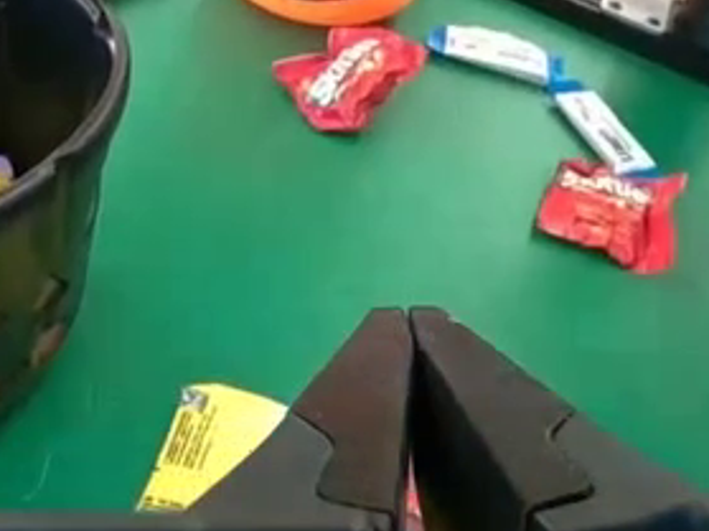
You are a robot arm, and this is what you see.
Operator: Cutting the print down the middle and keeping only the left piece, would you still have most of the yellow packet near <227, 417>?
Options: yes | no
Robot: yes
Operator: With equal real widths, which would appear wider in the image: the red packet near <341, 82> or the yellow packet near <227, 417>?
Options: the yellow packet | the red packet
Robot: the yellow packet
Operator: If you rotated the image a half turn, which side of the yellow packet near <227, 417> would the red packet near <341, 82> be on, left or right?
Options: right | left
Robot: left
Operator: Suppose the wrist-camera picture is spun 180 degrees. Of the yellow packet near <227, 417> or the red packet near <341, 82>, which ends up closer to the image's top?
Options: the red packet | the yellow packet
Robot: the yellow packet
